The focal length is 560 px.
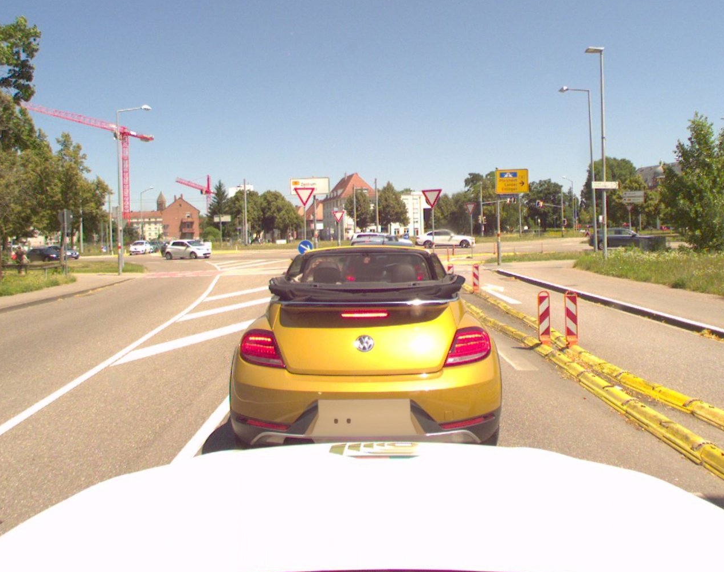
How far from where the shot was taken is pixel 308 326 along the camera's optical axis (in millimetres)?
3541

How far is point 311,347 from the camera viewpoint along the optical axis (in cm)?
353

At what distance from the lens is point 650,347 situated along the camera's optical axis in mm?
7407

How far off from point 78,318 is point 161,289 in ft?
21.8

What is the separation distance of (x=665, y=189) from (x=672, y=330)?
58.6ft

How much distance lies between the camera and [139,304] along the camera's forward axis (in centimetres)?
1466

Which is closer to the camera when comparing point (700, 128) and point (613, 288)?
point (613, 288)

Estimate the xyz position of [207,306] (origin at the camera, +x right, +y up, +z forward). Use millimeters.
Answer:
(-3536, -434, 12999)

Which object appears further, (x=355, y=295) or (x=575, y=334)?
(x=575, y=334)

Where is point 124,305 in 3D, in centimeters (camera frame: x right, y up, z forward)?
(-609, -43, 1452)

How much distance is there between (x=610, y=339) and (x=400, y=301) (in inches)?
222

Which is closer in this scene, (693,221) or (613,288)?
(613,288)

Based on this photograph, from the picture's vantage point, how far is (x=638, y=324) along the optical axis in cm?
912

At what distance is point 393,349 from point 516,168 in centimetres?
2381

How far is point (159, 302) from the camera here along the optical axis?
14604mm

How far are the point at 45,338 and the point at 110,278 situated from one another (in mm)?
17023

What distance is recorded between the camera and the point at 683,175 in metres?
23.9

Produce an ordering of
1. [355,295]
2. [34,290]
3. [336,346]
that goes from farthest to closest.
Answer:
[34,290], [355,295], [336,346]

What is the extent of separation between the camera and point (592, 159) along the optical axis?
1254 inches

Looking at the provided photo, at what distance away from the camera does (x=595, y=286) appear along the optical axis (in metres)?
14.1

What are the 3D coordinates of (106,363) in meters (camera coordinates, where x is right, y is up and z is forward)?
(-3.24, -0.95, 7.25)

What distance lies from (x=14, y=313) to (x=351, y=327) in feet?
44.5

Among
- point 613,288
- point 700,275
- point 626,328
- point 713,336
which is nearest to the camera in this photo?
point 713,336
